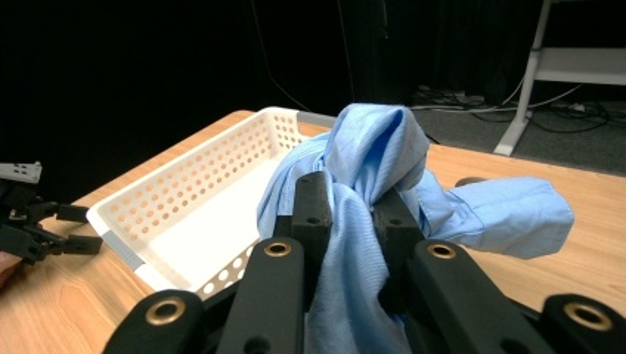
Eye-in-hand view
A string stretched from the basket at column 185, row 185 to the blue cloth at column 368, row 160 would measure 38.4 cm.
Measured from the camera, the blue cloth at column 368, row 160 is 9.5 cm away.
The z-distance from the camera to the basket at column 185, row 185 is 43.0 cm.
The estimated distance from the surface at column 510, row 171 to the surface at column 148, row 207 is 46.5 cm.
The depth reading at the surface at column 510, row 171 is 41.5 cm.
